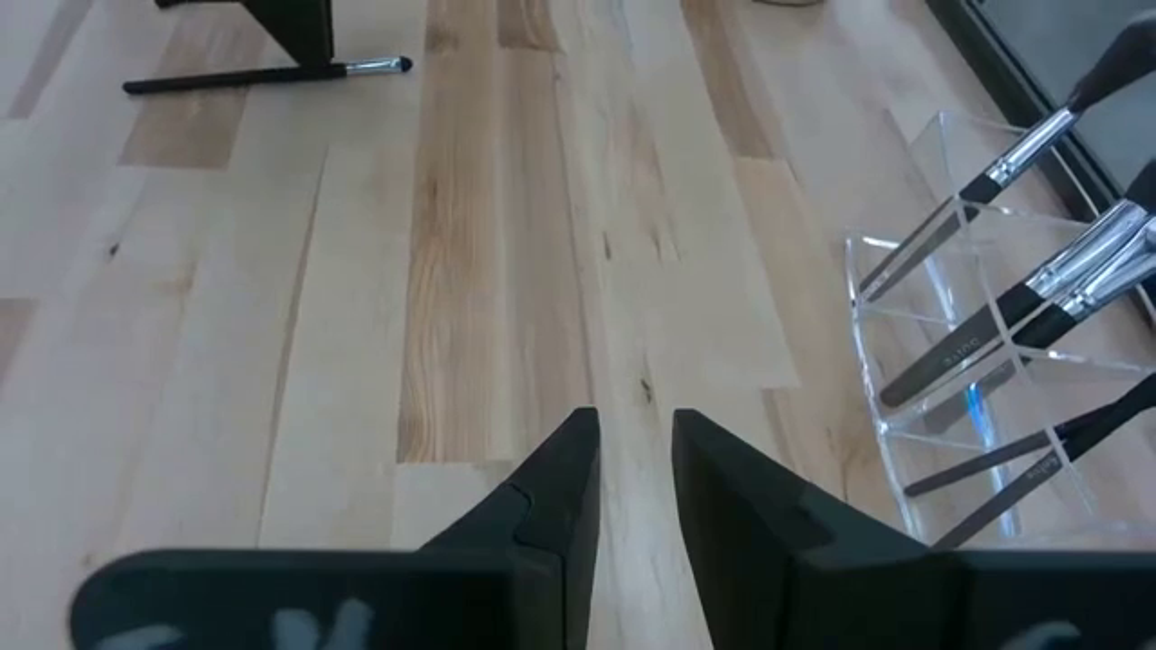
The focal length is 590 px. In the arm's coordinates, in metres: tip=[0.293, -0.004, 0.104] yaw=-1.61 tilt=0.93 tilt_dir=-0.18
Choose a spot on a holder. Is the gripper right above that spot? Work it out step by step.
Holder: at (1073, 380)
Going straight down, the gripper lands at: (547, 554)
Offset right in the image: about 0.267 m
Offset up in the image: about 0.092 m
Image right, in the arm's axes = (cos(yaw), sin(yaw)) = (cos(-1.61), sin(-1.61)) = (-0.039, -0.999)
Image up, in the arm's axes = (-sin(yaw), cos(yaw)) = (0.999, -0.039)
Move = offset right * image right + offset up * image up = 0.267 * (-0.039, -0.999) + 0.092 * (0.999, -0.039) = (0.081, -0.270) m
Target = tip + move = (0.293, -0.004) + (0.081, -0.270) = (0.374, -0.274) m
Length of the move = sqrt(0.081^2 + (-0.270)^2) = 0.282 m
Lined up (within 0.02 m)? 0.282 >= 0.02, so no
